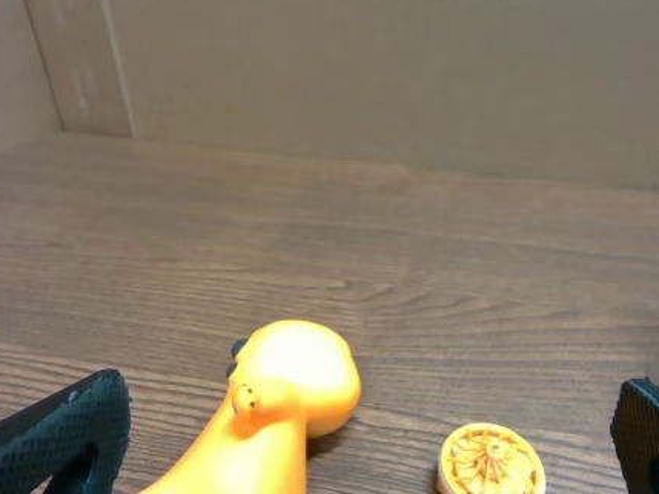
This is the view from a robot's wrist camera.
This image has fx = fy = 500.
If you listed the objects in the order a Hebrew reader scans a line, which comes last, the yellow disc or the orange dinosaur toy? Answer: the orange dinosaur toy
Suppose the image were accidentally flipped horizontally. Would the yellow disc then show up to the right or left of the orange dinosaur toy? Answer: left
